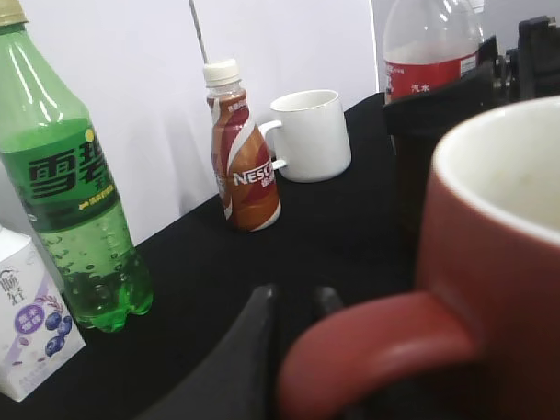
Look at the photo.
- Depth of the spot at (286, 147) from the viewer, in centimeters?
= 51.7
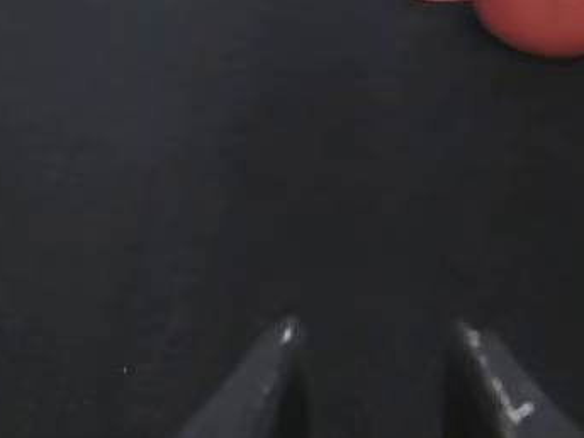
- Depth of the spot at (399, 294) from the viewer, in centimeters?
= 31.7
